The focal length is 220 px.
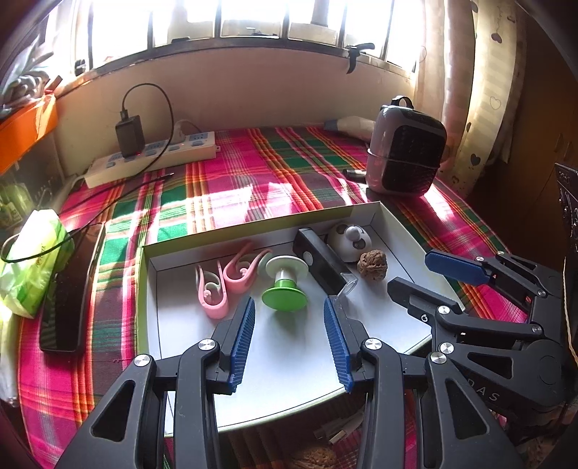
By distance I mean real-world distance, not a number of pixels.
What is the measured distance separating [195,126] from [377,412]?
49.7 centimetres

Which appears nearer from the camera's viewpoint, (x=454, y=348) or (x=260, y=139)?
(x=454, y=348)

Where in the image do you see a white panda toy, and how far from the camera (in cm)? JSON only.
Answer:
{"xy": [349, 240], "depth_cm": 20.5}

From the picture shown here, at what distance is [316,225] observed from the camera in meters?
0.217

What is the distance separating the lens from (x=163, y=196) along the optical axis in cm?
25.9

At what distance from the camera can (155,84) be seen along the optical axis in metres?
0.291

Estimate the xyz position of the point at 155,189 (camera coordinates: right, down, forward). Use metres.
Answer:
(-0.189, -0.079, 0.269)

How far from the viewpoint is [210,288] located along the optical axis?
16.1 cm

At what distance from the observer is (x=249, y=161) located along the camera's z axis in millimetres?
336

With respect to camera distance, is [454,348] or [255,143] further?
[255,143]

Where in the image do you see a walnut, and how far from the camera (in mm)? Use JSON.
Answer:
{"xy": [372, 263], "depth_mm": 180}

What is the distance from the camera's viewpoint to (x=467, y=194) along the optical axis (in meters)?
0.704

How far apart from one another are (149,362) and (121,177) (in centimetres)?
35.8

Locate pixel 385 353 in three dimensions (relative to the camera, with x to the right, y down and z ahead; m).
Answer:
(0.036, 0.041, 0.071)

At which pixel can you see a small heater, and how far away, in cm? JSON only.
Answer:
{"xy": [406, 155], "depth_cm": 24.7}

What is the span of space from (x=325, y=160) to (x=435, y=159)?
0.611ft

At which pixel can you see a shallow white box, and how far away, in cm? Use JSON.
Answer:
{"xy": [289, 346], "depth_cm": 15.2}

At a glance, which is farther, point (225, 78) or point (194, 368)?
point (225, 78)

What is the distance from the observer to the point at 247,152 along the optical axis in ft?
1.168

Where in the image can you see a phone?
[69, 289]

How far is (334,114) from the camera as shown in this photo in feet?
1.561

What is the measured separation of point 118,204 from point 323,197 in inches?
11.40
